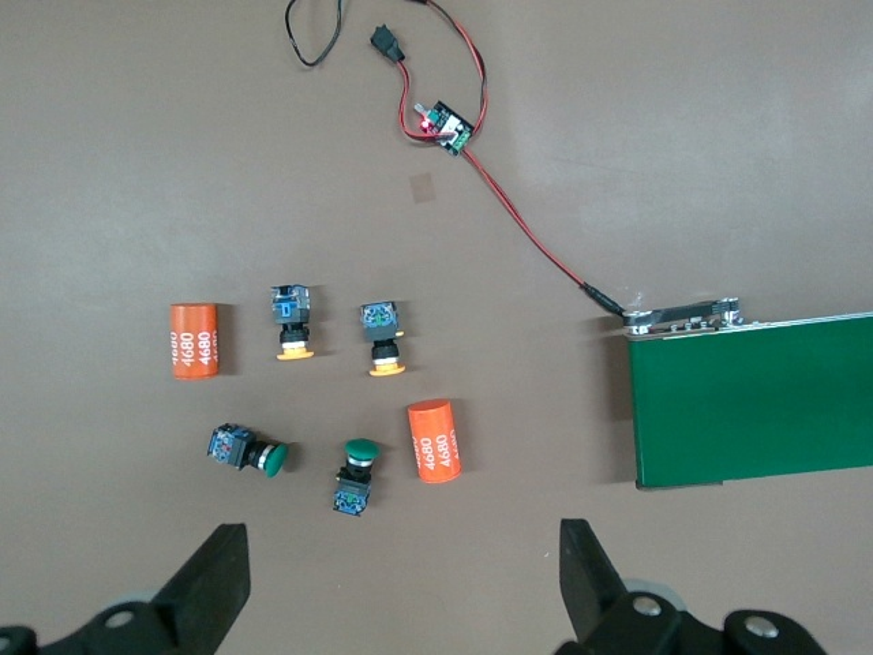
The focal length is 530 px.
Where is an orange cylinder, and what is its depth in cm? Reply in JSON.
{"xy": [439, 438], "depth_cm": 55.7}
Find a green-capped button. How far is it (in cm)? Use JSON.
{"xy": [356, 476], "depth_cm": 58.3}
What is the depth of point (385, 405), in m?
0.601
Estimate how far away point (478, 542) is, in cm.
61.6
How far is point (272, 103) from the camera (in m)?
0.562
